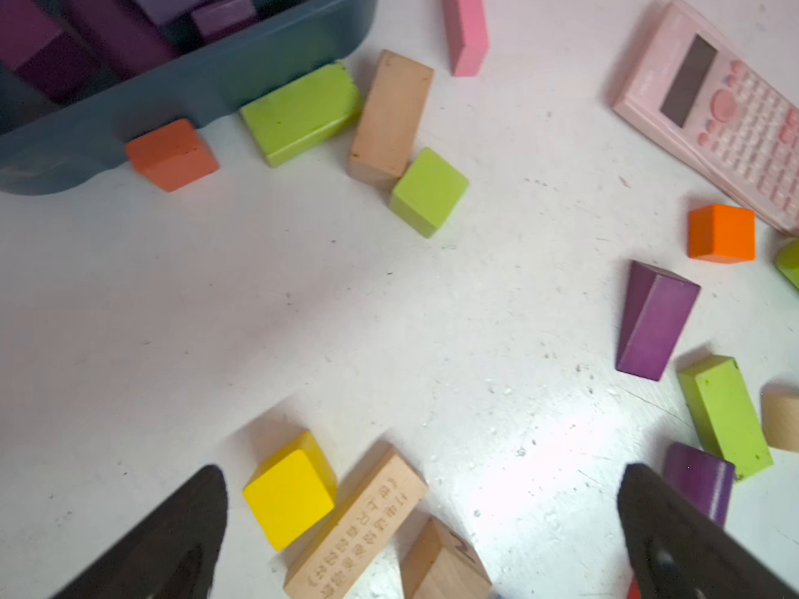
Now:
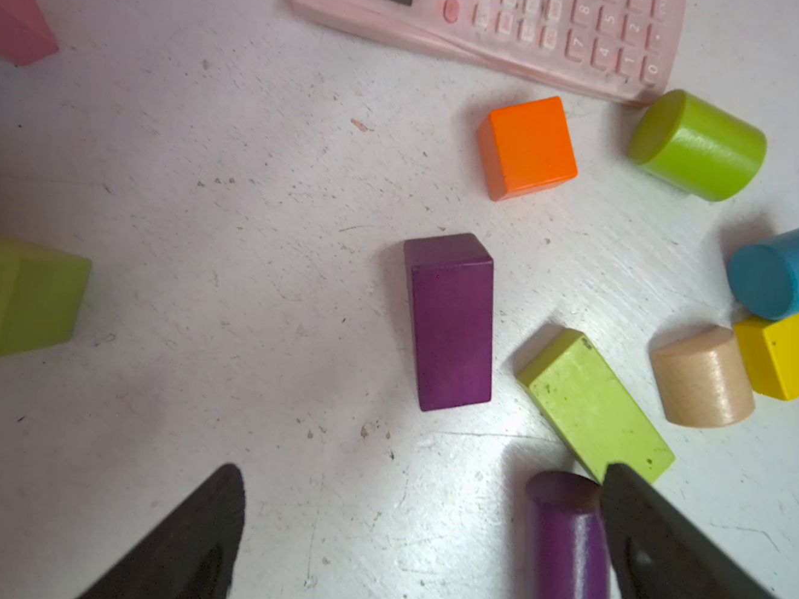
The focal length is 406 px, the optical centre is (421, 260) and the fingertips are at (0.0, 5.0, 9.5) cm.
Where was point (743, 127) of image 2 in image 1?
out of view
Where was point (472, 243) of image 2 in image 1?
[677, 276]
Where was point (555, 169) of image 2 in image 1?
[741, 252]
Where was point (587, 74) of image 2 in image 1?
[766, 204]
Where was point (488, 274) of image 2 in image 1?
[693, 295]
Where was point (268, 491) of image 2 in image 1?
[513, 380]
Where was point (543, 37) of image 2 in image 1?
[748, 173]
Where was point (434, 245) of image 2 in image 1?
[654, 269]
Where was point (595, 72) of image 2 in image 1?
[771, 205]
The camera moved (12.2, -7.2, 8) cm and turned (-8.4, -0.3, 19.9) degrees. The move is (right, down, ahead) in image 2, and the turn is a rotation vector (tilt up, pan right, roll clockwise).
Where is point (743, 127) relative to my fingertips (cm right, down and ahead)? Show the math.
Same point in image 1: out of view, so can't triangulate
Depth by eye ≈ 14.8 cm
Right of the camera ≈ 11.7 cm
Down from the camera ≈ -4.5 cm
Offset = (right, down, depth) - fingertips = (11.7, -4.5, 14.8) - (0.0, 5.0, 9.5) = (11.7, -9.5, 5.3) cm
Would the fingertips close on that exact spot? no
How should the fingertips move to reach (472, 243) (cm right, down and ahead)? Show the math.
Same point in image 1: (677, 276)
Lens distortion: small
Without the rotation = (677, 276) rotated by (8.4, 0.3, -19.9) degrees = (665, 126)
Shift in x = 665 - 472 = 193 px
Pixels from centre = 665 - 421 = 244 px
Depth = (focal length × move right - pixels from centre × move ahead) / shift = (406 × 12.2 - 244 × 8) / 193 = (4953.2 - 1952) / 193 = 3001.2 / 193 = 15.6 cm
Right of the camera = (x - centre x) × depth / focal length = (472 - 421) × 15.6 / 406 = 2.0 cm
Down from the camera = (y - centre y) × depth / focal length = (243 - 260) × 15.6 / 406 = -0.7 cm
Offset = (right, down, depth) - fingertips = (2.0, -0.7, 15.6) - (0.0, 5.0, 9.5) = (2.0, -5.7, 6.1) cm
Would the fingertips close on that exact spot? no
